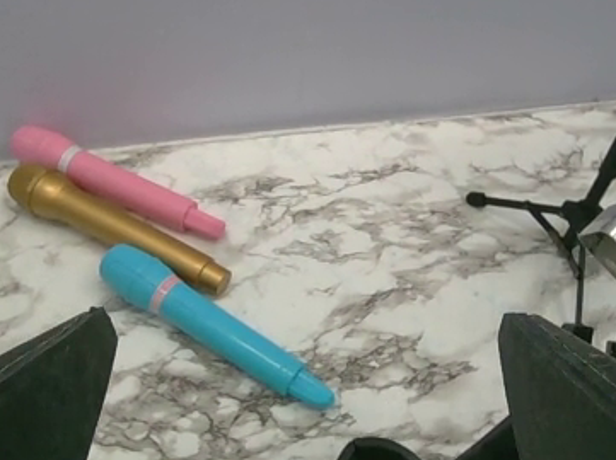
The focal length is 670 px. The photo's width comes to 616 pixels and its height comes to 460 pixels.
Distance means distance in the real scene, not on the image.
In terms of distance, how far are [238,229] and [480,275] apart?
24.4 cm

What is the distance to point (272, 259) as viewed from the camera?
64.9 cm

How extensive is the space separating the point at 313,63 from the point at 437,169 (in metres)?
0.180

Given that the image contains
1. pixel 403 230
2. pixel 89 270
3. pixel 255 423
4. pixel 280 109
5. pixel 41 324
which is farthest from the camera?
pixel 280 109

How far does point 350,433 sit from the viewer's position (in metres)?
0.537

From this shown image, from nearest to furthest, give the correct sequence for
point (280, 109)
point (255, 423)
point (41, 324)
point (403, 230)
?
1. point (255, 423)
2. point (41, 324)
3. point (403, 230)
4. point (280, 109)

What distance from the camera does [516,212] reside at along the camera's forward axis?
713 mm

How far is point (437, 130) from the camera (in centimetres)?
79.3

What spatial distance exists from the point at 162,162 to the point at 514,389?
631 millimetres

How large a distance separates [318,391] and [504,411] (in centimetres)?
16.2

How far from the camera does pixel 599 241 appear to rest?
298 mm

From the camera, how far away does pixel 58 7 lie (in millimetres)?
613

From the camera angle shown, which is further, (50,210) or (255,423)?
(50,210)

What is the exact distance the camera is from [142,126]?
732 mm

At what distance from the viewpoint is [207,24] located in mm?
658

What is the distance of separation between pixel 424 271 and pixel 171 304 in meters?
0.244

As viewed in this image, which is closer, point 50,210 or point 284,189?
point 50,210

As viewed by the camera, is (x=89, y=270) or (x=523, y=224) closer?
(x=89, y=270)

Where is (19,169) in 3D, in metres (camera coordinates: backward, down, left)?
(-0.650, -0.058, 0.274)

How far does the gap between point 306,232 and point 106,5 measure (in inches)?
11.06

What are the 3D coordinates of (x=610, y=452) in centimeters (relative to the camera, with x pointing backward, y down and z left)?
(-9.0, 3.1, -4.2)

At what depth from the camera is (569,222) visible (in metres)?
0.639

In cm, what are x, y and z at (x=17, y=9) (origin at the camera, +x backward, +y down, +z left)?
(-60.6, -19.6, 25.7)
